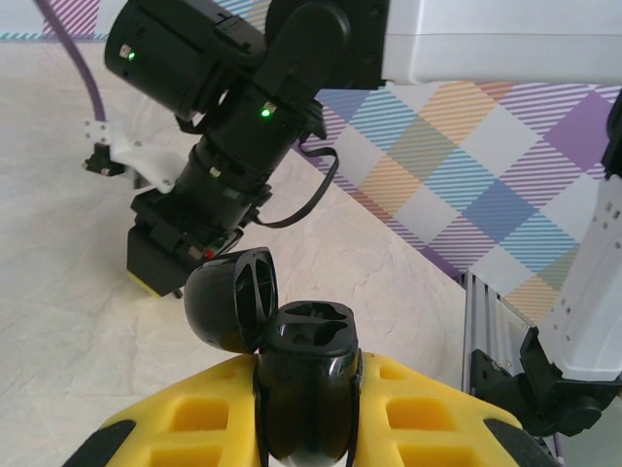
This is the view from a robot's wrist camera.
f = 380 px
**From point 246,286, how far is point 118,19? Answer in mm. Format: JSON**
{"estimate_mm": 213}

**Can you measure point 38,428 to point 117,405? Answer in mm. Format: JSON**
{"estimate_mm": 45}

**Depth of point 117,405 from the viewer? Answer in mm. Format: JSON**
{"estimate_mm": 264}

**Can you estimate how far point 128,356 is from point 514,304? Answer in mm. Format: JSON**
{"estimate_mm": 694}

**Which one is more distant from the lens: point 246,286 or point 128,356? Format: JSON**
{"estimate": "point 128,356"}

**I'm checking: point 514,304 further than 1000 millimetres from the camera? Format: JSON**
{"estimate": false}

